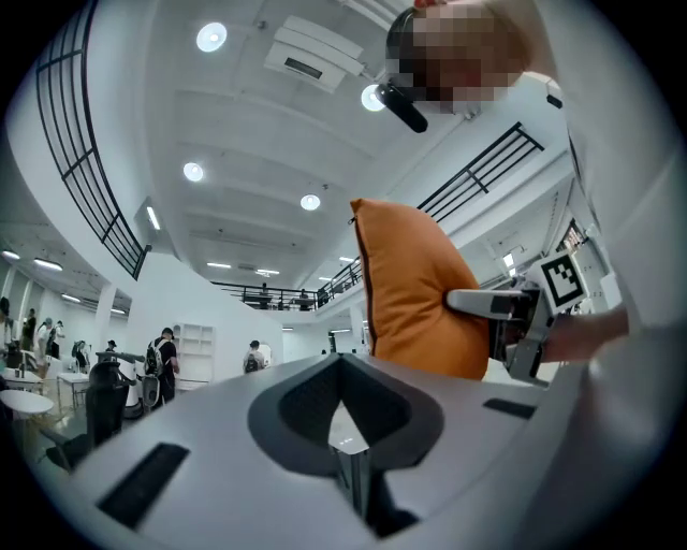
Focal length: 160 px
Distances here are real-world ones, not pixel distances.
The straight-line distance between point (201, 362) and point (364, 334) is 154.3 in.
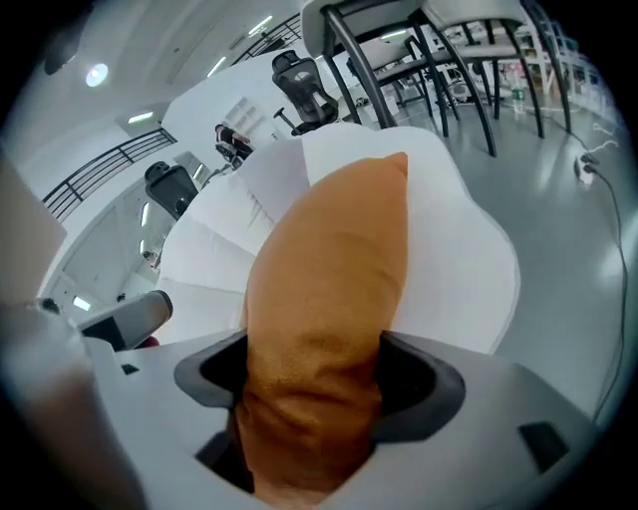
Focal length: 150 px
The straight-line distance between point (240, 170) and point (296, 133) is 58.4 in.
